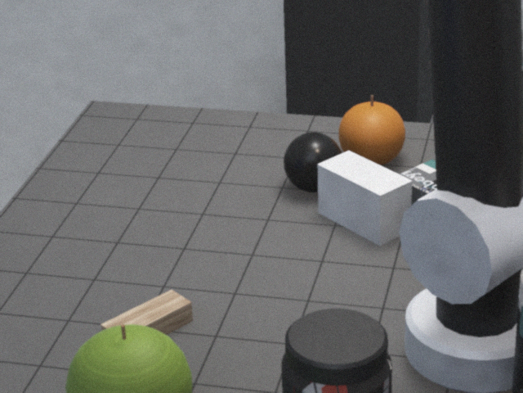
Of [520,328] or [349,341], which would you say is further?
[520,328]

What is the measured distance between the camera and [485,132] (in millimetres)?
804

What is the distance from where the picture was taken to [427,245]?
848 millimetres

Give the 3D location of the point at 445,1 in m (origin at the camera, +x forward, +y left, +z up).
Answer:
(0.776, -0.112, 0.118)

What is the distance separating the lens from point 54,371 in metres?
0.915

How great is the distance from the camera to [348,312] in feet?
2.488

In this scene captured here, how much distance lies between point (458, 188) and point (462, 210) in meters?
0.018

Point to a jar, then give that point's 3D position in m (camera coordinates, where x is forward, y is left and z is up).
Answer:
(337, 354), at (0.722, -0.043, -0.089)

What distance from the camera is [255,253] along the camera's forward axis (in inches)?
41.16

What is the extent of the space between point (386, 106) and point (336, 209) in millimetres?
129

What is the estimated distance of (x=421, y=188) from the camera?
1.047 metres

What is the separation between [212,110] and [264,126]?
6.5 centimetres

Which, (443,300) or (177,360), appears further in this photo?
(443,300)

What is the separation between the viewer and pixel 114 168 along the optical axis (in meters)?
1.186

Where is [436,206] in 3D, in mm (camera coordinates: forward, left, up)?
(829, -114, -7)

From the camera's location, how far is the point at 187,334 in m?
0.949

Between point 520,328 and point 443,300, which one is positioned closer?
point 520,328

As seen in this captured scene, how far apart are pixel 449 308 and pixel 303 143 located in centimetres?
27.8
